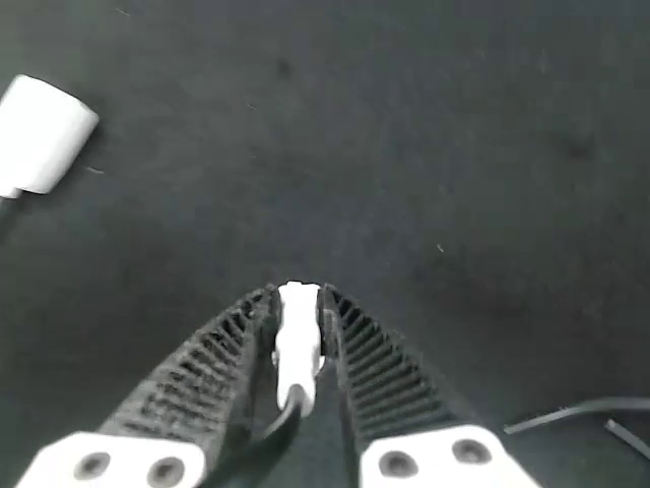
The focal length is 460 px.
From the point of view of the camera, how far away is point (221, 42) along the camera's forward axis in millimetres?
235

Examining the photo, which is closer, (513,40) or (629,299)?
(629,299)

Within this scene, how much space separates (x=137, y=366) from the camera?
0.21 meters

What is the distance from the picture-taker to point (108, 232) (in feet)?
0.72

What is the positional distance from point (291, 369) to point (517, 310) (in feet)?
0.43

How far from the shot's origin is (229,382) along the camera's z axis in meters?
0.09

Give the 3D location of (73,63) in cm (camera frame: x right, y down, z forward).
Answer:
(-12.6, -8.9, 23.7)

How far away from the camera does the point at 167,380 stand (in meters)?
0.09

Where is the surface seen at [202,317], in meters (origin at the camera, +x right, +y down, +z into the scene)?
(-0.053, 0.037, 0.211)

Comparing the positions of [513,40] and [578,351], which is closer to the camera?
[578,351]

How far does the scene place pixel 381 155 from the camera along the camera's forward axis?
0.722 ft

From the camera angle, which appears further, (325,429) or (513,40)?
(513,40)

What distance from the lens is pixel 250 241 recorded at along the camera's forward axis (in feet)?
0.71

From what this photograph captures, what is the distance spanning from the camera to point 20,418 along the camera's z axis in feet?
0.68

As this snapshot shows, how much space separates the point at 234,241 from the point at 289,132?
2.34 inches

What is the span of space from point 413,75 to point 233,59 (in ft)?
0.30

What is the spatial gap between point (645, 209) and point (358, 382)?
185 millimetres

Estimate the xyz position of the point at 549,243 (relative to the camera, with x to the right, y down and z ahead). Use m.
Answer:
(0.104, 0.003, 0.209)

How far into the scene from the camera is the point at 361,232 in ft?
0.70

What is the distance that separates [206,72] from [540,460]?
0.768 ft

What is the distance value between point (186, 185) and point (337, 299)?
12.6 centimetres
